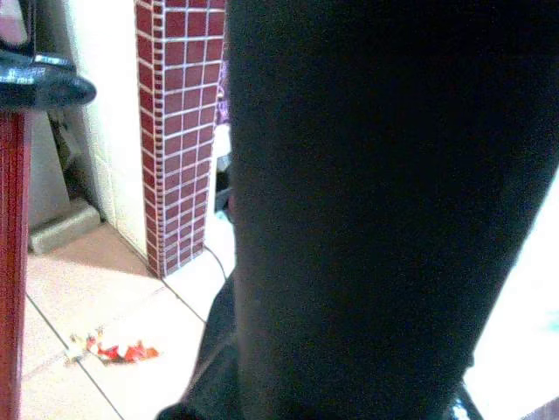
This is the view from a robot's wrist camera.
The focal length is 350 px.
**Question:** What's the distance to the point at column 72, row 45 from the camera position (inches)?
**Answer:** approximately 32.6 inches

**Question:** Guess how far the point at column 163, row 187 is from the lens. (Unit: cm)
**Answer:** approximately 82.0 centimeters

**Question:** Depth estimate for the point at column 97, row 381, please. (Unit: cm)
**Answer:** approximately 77.3 centimeters

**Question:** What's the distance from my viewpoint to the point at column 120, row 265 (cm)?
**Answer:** approximately 100.8 centimeters

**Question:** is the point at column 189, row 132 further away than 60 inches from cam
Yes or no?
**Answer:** no

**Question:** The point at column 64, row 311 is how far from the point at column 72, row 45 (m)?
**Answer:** approximately 0.636 meters

